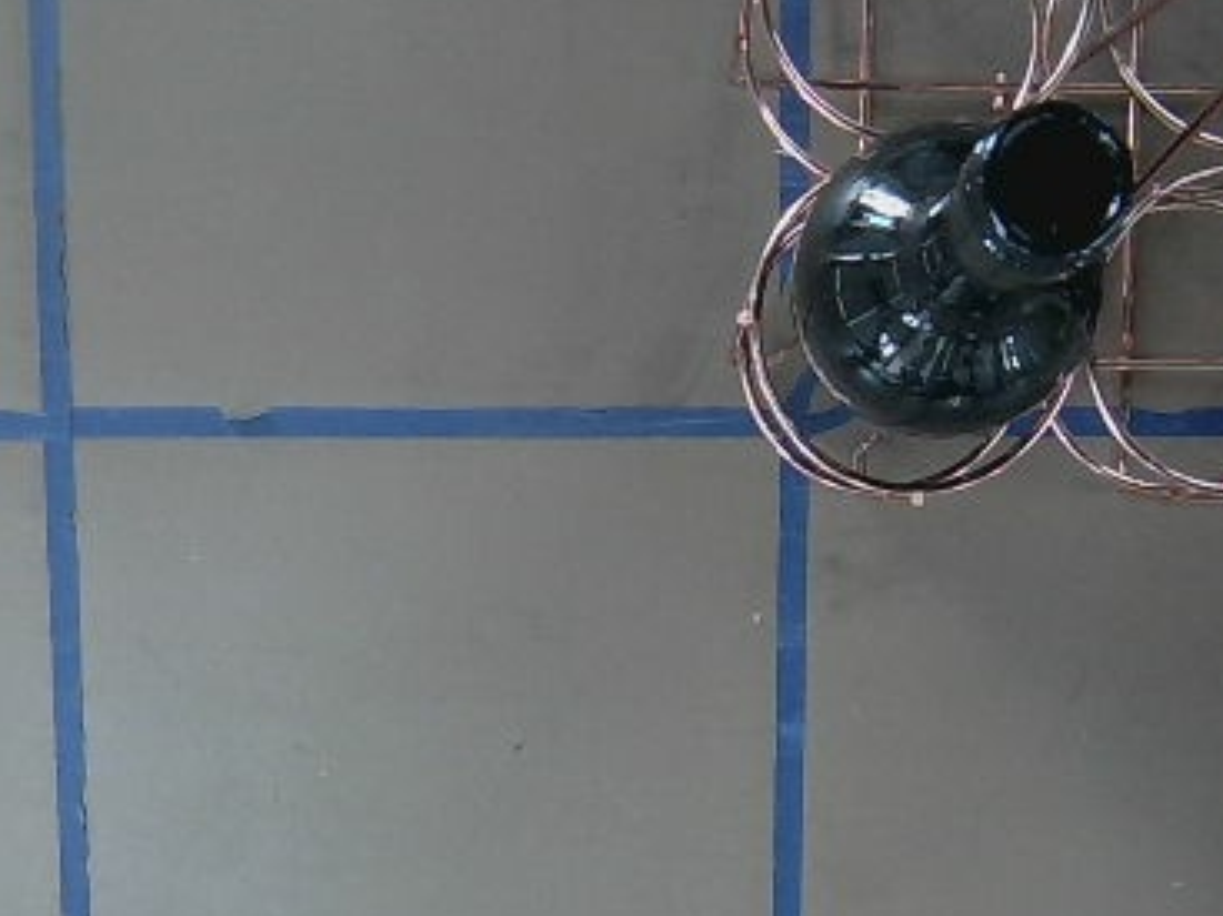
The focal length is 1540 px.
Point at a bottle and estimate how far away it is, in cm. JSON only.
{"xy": [958, 244], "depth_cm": 28.8}
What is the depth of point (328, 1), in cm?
49.6
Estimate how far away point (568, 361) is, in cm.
51.0
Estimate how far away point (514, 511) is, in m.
0.516
